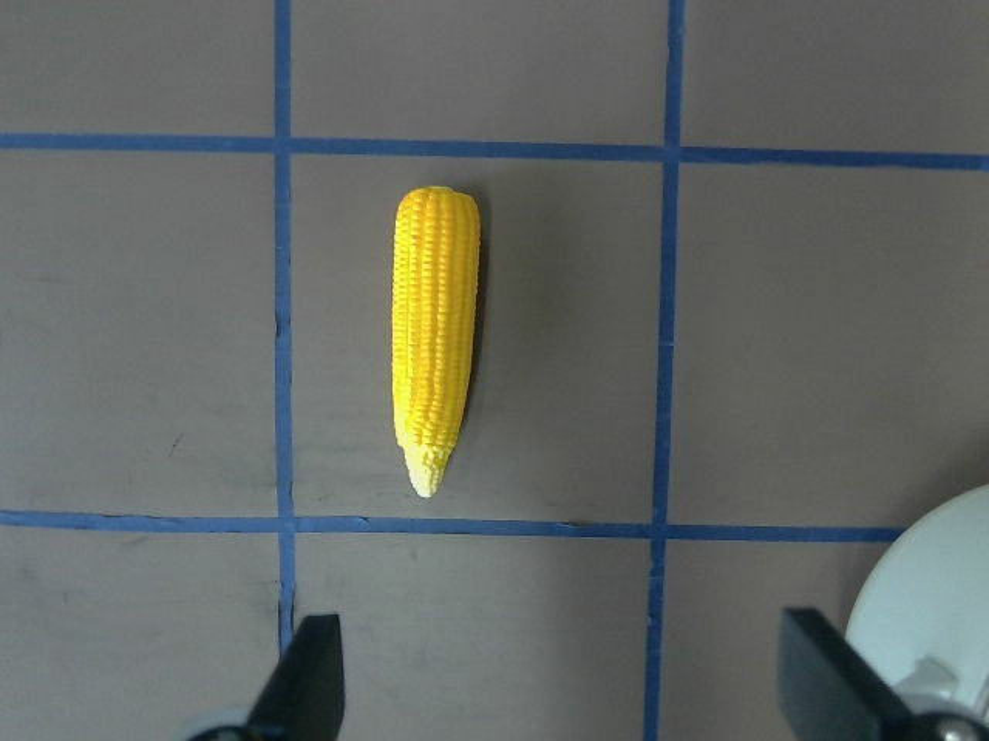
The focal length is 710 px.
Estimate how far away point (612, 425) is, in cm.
45.8
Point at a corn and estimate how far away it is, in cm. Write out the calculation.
Pixel: (438, 223)
Endpoints: (426, 496), (439, 188)
Size in the image = √((439 − 426)² + (496 − 188)²) = 308 px
Real size ≈ 18.4 cm
Depth = focal length × real size / size in the image = 710 × 18.4 / 308 = 42.4 cm
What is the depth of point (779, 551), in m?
0.464
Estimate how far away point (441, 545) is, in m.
0.465
